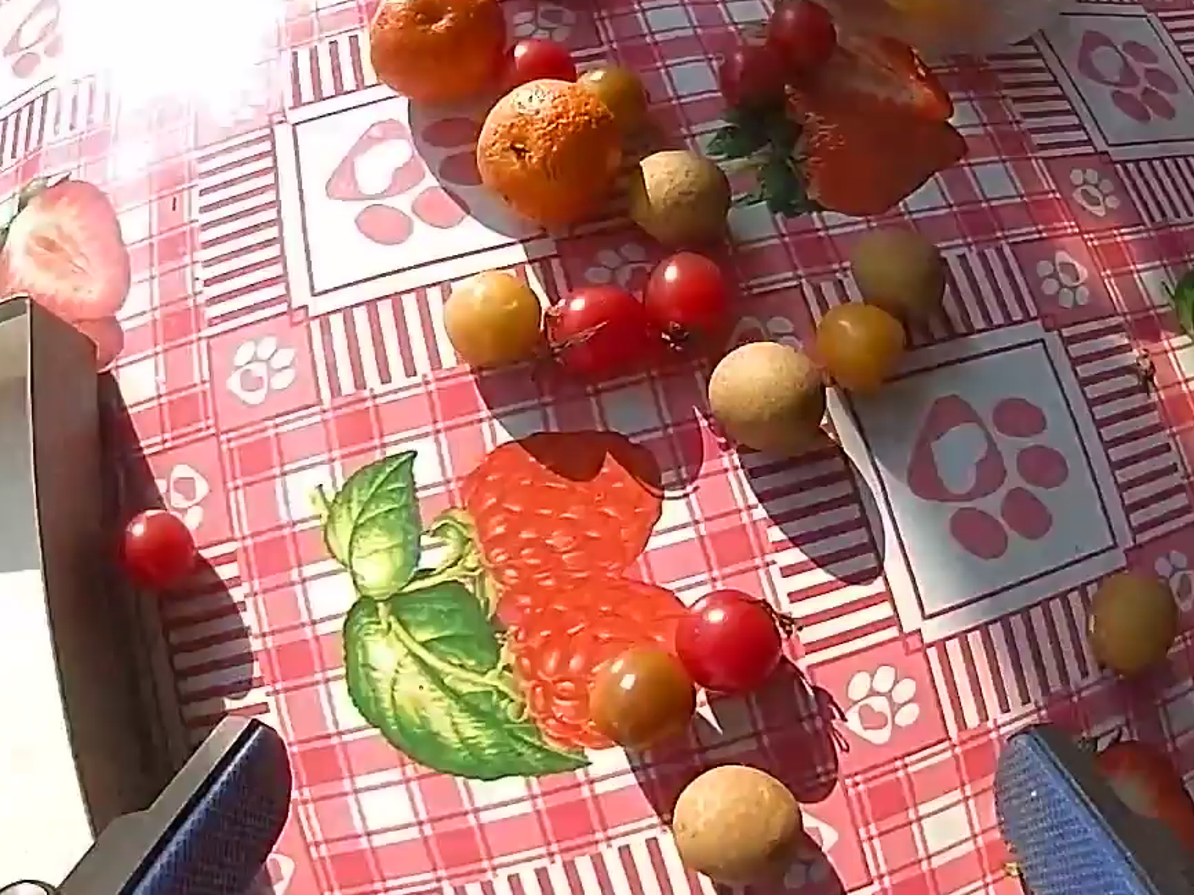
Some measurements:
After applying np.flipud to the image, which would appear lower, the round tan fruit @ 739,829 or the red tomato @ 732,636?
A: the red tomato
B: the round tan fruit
A: the red tomato
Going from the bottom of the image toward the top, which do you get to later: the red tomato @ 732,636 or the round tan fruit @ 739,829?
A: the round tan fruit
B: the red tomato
B: the red tomato
